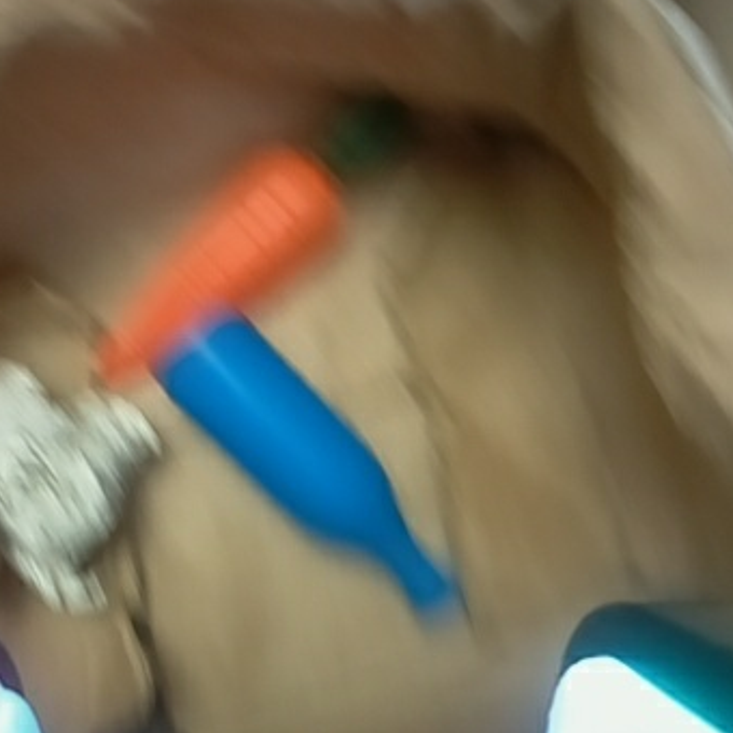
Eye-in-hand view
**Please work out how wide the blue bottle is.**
2.9 cm

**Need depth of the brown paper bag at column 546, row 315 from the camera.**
23.5 cm

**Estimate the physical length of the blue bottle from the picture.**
11.9 cm

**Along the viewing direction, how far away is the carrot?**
22.2 cm

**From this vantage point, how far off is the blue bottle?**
20.8 cm

